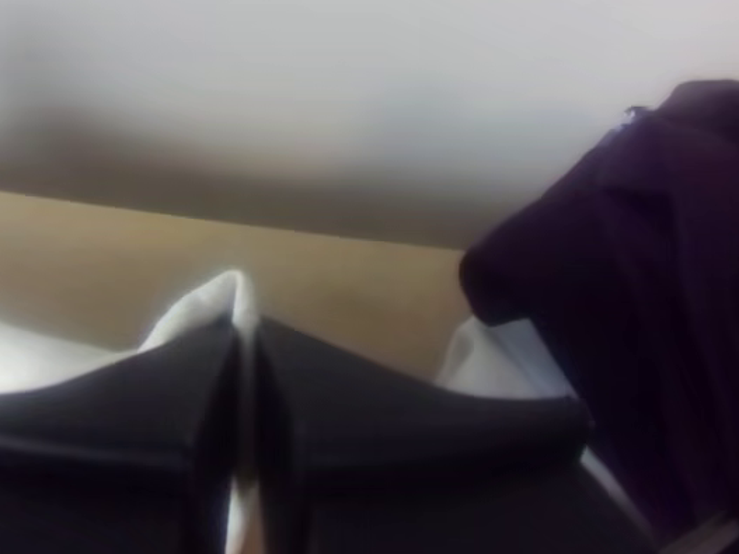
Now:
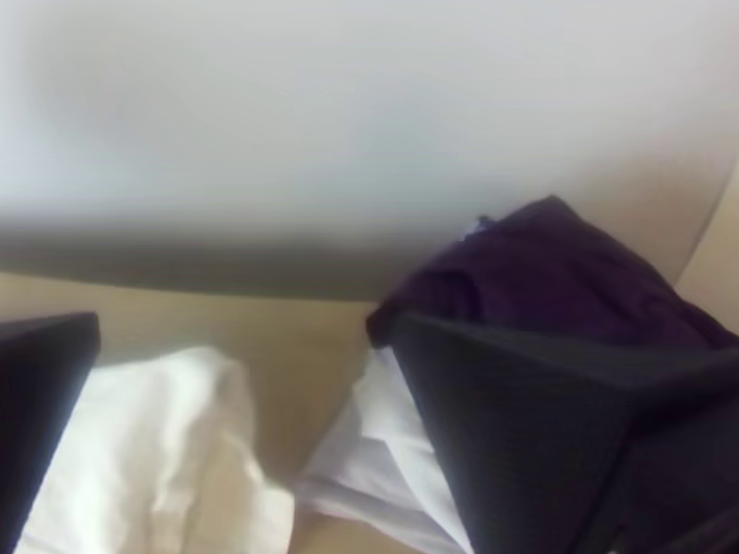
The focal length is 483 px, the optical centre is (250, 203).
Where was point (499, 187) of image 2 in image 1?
[578, 121]
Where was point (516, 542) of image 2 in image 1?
on the gripper
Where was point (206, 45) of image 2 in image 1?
out of view
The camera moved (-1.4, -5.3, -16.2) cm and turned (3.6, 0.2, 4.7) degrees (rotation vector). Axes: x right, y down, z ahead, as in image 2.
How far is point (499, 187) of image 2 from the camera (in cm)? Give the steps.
In image 1: (578, 121)
Lens distortion: too large to triangulate
Depth ≈ 51.2 cm
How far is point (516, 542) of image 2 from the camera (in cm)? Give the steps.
In image 1: it moves with the camera, so can't triangulate
Depth ≈ 5.4 cm
